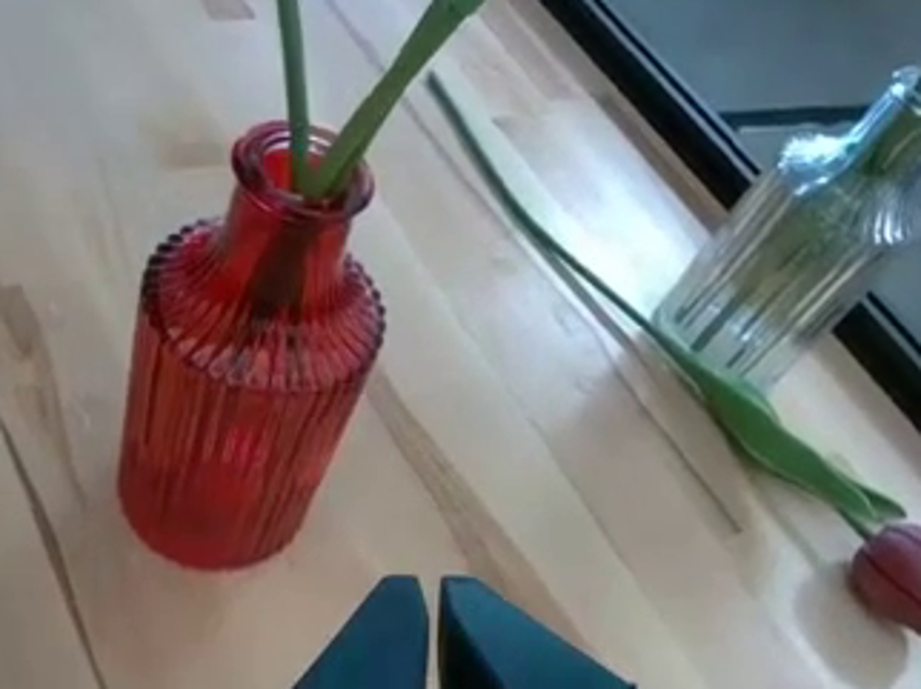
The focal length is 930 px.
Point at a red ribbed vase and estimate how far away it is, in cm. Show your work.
Position in the image: (261, 315)
Opposite edges: (140, 303), (354, 398)
Size in the image = √((354 − 140)² + (398 − 303)²) = 234 px
Physical size ≈ 5.5 cm
Distance = focal length × physical size ÷ size in the image = 930 × 5.5 ÷ 234 = 21.9 cm
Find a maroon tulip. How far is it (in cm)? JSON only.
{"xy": [910, 576], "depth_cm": 31.8}
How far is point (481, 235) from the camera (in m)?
0.40
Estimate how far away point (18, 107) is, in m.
0.36
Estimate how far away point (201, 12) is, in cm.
43.1
